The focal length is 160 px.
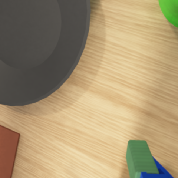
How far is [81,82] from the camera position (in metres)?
0.16

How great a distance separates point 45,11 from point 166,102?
140 millimetres

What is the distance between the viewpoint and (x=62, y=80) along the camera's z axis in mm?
140

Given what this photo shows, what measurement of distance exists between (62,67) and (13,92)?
59mm

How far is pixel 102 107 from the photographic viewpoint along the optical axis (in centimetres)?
15.5

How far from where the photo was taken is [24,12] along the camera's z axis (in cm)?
16.7

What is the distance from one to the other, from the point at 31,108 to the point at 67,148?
57 mm

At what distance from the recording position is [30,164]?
0.19 meters

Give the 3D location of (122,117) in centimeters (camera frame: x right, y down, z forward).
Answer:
(3.1, 2.7, 15.0)

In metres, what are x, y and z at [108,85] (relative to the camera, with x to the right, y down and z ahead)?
(0.019, -0.004, 0.151)

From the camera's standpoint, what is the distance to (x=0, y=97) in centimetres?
16.6

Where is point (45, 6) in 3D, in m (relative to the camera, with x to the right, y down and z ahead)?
(-0.042, -0.079, 0.159)

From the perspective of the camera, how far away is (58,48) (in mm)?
156

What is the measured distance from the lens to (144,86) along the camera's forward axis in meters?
0.14

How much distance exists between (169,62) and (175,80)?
15 millimetres

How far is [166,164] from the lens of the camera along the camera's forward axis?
142mm

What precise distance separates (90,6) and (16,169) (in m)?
0.20
